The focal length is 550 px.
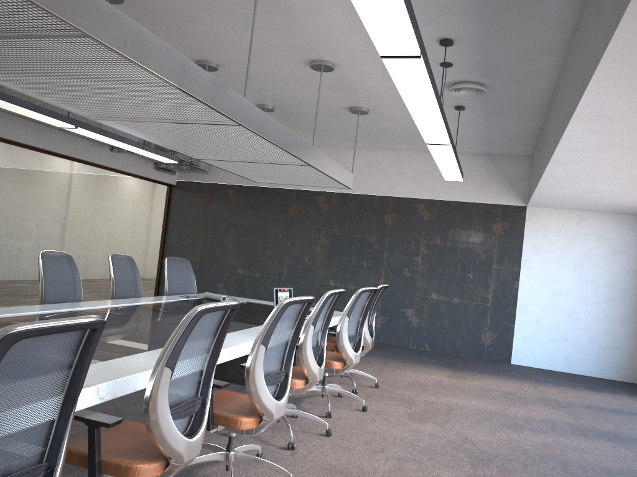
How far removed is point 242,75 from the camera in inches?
249

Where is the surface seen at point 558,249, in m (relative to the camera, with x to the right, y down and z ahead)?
(3.79, 0.17, 8.70)

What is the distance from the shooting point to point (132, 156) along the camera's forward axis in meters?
9.51

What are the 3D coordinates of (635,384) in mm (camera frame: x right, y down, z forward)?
(4688, 2167, 8159)

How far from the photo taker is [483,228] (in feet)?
29.7

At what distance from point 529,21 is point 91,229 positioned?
7230 millimetres

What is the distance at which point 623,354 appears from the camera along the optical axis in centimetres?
834

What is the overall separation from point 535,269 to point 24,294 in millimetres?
7670

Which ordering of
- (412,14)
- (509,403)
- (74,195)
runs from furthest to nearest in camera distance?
(74,195) > (509,403) > (412,14)

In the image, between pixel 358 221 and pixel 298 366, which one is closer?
pixel 298 366

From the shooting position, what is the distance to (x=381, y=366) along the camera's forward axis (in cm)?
737

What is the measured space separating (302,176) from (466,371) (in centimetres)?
363

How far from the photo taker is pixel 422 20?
4.38 m

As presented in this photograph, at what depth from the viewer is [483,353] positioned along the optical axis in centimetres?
895

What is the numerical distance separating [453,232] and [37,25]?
7.60 m

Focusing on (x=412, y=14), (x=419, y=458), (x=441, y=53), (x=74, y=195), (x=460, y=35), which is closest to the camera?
(x=412, y=14)

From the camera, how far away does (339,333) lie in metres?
4.91

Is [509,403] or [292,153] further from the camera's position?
[509,403]

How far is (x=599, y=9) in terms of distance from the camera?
301 cm

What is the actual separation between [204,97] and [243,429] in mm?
2036

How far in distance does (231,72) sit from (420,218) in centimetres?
442

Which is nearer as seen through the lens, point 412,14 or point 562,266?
point 412,14

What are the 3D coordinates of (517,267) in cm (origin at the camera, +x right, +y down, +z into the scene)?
(320, 46, 887)
